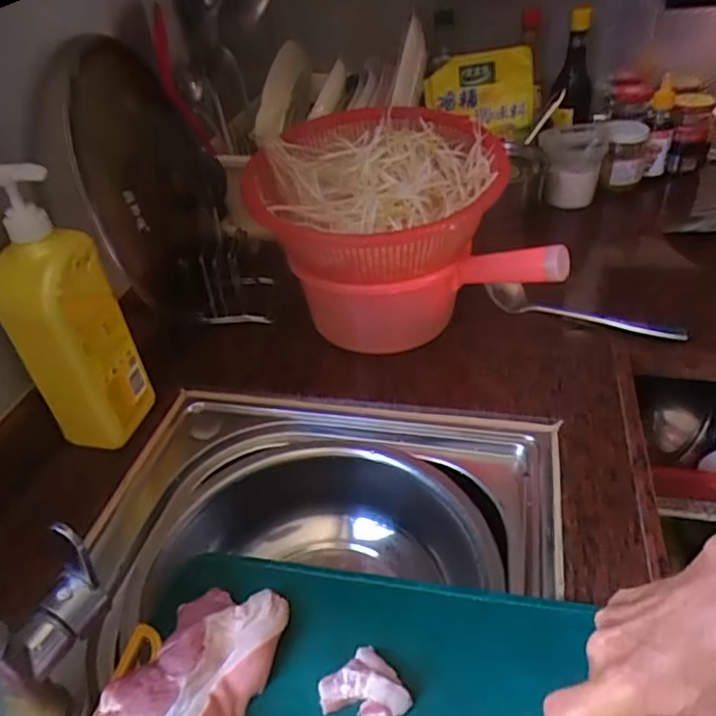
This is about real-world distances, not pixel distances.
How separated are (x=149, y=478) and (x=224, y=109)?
572 millimetres

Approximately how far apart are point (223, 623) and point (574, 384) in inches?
16.54

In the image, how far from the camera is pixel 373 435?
63.9 cm

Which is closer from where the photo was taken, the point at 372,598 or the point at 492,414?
the point at 372,598

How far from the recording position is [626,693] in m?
0.282

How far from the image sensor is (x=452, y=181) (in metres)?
0.685

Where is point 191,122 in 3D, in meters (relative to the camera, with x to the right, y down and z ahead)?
(-0.218, -0.308, 0.771)

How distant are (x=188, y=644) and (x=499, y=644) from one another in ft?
0.741

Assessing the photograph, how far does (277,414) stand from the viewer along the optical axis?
65.7 centimetres

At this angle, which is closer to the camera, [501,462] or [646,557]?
[646,557]

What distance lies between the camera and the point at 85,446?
622 mm

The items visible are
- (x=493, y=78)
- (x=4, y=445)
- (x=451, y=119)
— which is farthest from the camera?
(x=493, y=78)

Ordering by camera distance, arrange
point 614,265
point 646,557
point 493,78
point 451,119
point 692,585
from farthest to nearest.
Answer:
point 614,265, point 493,78, point 451,119, point 646,557, point 692,585

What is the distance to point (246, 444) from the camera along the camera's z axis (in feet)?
2.110

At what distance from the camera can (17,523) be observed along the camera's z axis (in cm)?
54.3

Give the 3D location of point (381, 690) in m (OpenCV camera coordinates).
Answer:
(0.016, 0.225, 0.398)

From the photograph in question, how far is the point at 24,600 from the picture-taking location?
1.672ft

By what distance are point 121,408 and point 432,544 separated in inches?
13.35

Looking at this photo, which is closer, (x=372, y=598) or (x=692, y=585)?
(x=692, y=585)

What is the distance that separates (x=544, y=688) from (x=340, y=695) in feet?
0.457

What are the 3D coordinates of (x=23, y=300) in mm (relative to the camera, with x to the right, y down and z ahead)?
(-290, -50, 510)

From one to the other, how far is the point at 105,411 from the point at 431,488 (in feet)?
1.089

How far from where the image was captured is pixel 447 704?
0.403m
